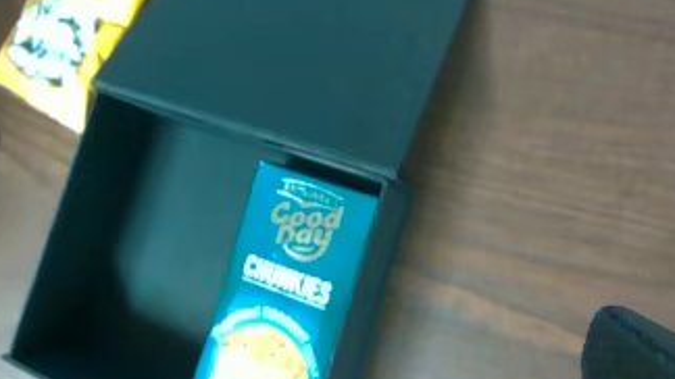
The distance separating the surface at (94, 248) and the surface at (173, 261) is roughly 5.5 centimetres.
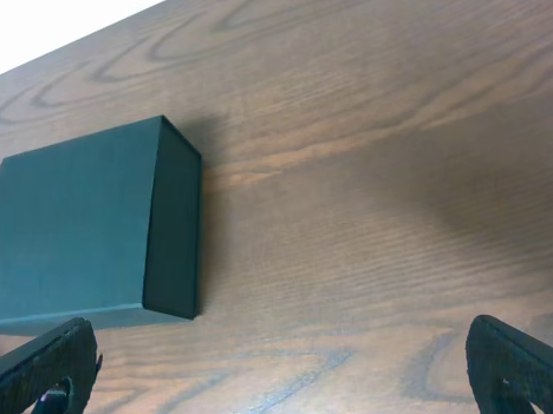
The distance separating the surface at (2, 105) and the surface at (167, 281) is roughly 49.7 centimetres.
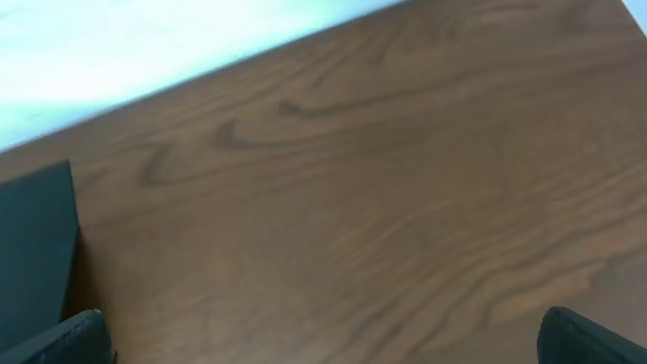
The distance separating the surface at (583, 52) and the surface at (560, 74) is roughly 3.6 centimetres.
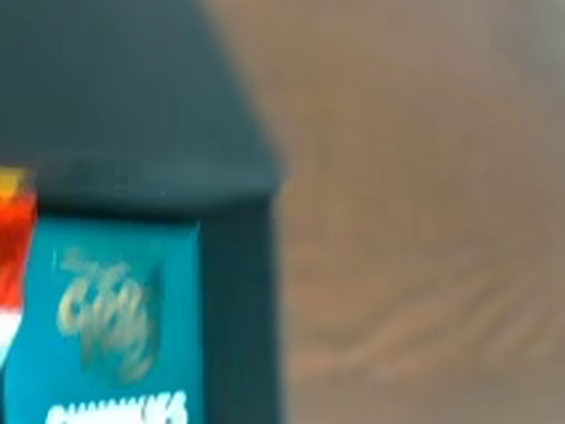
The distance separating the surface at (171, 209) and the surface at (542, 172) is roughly 39.1 centimetres.
